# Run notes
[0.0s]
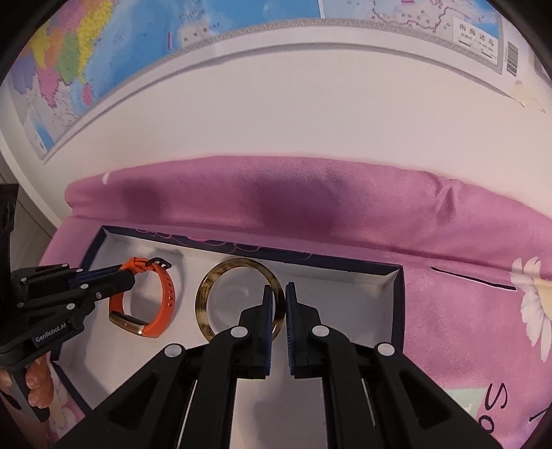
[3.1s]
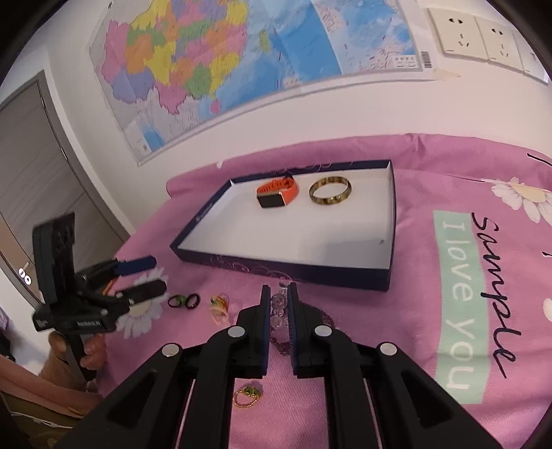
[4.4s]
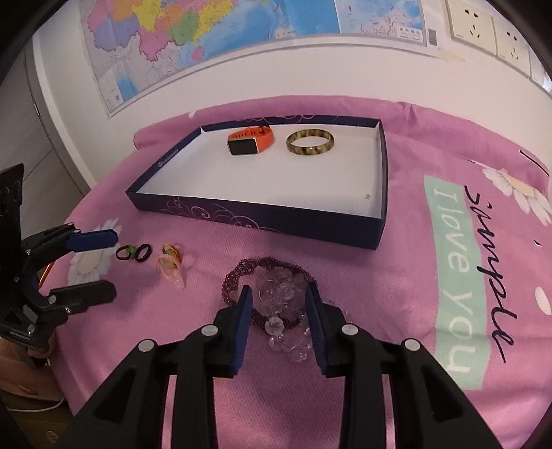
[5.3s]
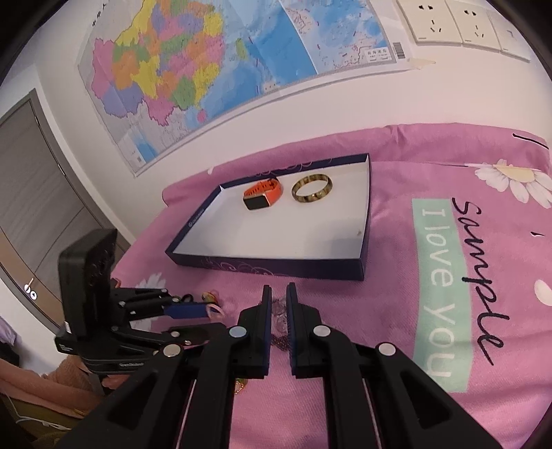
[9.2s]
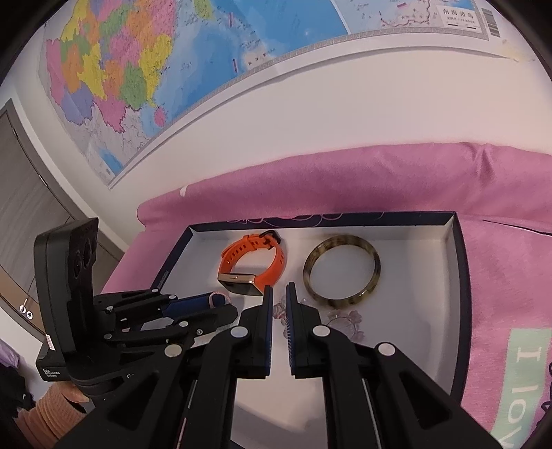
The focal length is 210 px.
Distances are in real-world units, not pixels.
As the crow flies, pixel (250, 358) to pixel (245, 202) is 25 centimetres.
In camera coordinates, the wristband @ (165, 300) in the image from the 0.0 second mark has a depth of 13 centimetres.
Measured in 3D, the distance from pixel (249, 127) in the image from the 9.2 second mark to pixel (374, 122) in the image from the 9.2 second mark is 14 centimetres.
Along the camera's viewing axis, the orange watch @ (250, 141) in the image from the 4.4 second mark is 25 centimetres out.
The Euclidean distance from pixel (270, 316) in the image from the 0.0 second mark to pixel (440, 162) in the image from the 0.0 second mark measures 17 centimetres.
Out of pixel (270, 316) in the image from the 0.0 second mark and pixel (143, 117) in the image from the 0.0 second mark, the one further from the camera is pixel (143, 117) in the image from the 0.0 second mark.
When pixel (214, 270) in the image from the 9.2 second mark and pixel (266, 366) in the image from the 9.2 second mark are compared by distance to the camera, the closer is pixel (266, 366) in the image from the 9.2 second mark.
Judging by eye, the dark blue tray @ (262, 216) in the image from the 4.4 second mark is 16 centimetres from the camera.
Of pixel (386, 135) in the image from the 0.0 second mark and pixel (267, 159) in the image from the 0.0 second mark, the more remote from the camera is pixel (267, 159) in the image from the 0.0 second mark.
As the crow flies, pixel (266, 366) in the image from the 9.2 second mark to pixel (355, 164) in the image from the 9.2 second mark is 19 centimetres.
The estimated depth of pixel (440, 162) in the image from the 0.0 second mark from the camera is 13 centimetres.
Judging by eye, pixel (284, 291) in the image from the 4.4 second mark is 14 centimetres from the camera.
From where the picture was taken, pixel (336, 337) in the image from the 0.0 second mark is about 7 centimetres away.
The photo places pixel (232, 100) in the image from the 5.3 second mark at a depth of 35 centimetres.
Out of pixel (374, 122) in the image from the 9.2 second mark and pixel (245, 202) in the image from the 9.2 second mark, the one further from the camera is pixel (245, 202) in the image from the 9.2 second mark.
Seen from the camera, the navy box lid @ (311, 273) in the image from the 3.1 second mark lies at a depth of 18 centimetres.
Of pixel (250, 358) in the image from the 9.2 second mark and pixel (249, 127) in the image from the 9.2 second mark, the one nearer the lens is pixel (250, 358) in the image from the 9.2 second mark.
